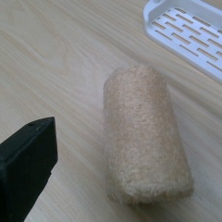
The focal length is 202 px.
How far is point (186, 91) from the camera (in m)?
0.175
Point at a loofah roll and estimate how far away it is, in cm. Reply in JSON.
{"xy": [144, 134], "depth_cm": 10.5}
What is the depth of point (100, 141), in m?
0.155
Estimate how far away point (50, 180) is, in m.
0.142
